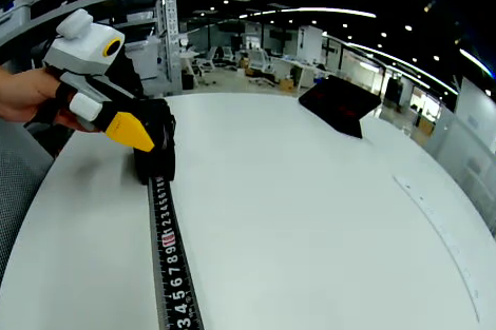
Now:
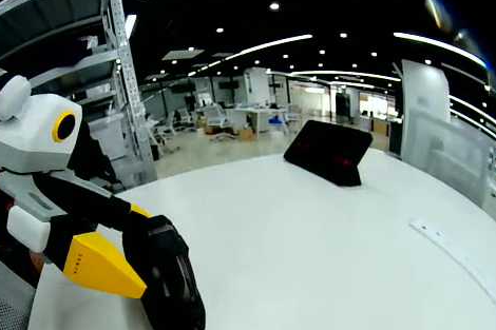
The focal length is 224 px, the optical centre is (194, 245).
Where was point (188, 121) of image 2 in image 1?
[230, 60]
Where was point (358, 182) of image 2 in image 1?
[359, 135]
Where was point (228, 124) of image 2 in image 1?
[270, 71]
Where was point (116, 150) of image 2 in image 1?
[148, 71]
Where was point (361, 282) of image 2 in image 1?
[320, 190]
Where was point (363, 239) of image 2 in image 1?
[338, 168]
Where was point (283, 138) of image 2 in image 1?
hidden
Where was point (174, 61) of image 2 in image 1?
[226, 1]
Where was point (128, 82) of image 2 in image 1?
[168, 13]
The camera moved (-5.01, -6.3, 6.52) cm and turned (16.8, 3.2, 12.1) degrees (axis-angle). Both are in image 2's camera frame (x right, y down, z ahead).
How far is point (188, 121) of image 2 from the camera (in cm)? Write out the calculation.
Match in image 1: (230, 60)
Lens distortion: too large to triangulate
Depth ~ 485.9 cm
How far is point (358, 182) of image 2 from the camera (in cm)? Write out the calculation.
Match in image 1: (359, 135)
Lens distortion: too large to triangulate
Depth ~ 36.0 cm
